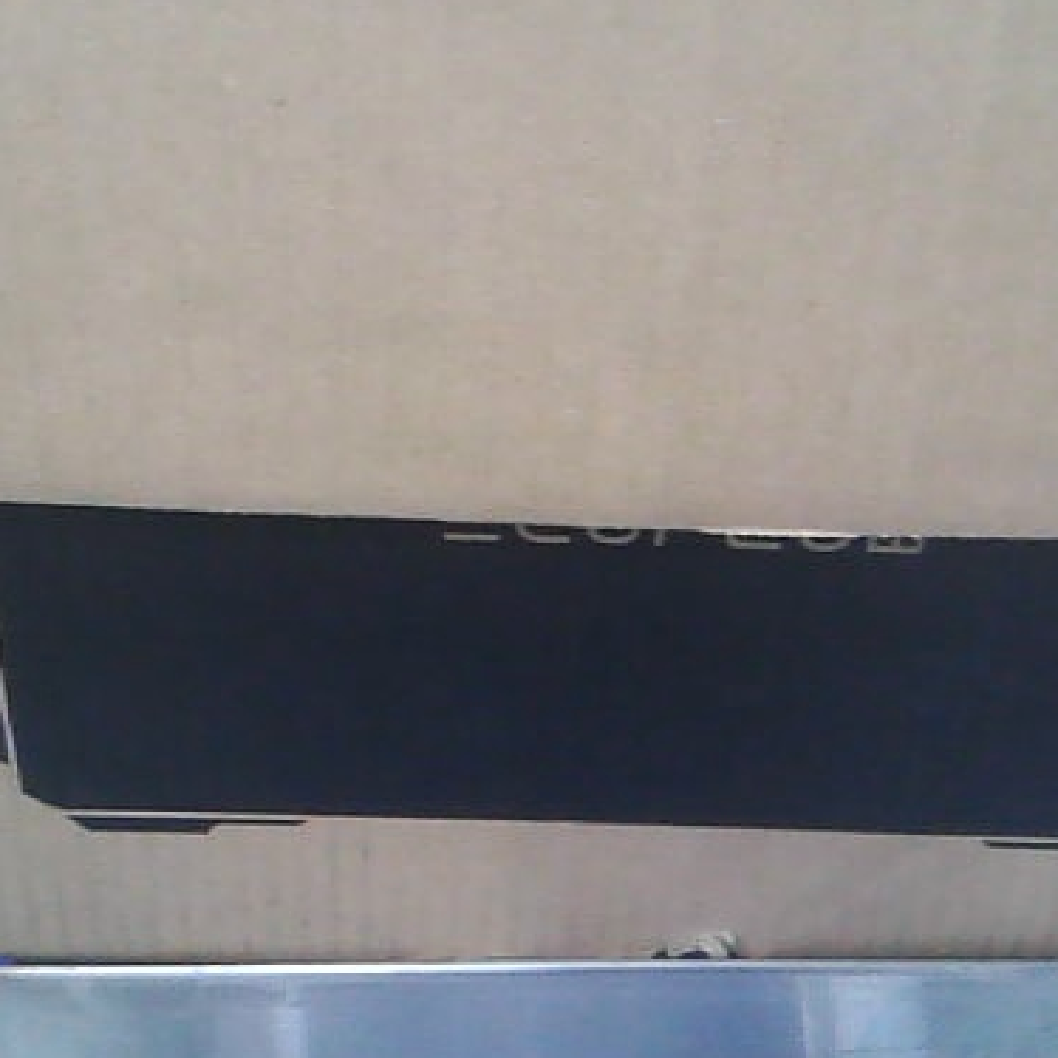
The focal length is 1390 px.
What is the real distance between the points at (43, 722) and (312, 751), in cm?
5.0
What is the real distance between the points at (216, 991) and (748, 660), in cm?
13.3
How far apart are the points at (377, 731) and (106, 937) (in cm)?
8.0
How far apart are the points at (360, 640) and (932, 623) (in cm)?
10.3
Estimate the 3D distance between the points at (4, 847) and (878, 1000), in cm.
18.4
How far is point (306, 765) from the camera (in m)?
0.267
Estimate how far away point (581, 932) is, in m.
0.291
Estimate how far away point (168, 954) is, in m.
0.294
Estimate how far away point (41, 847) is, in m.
0.278
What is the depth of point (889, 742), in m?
0.265
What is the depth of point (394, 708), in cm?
26.0
